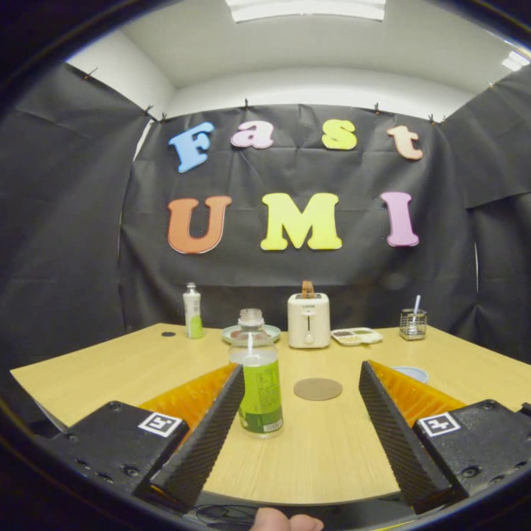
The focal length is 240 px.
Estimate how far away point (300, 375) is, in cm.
46.9
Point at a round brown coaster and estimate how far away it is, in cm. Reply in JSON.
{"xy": [317, 389], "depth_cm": 39.4}
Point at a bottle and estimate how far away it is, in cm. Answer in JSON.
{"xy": [258, 383], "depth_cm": 23.4}
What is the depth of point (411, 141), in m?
1.015
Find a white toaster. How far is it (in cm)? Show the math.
Position in the image: (307, 320)
Opposite edges: (288, 321), (329, 320)
Size in the image = √((329 − 288)² + (321 − 320)²) = 41 px
Physical size ≈ 12.2 cm
Distance from the camera = focal length × physical size / size in the image = 240 × 12.2 / 41 = 71.4 cm
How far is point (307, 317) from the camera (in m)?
0.677
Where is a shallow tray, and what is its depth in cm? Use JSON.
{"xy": [357, 337], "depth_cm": 72.4}
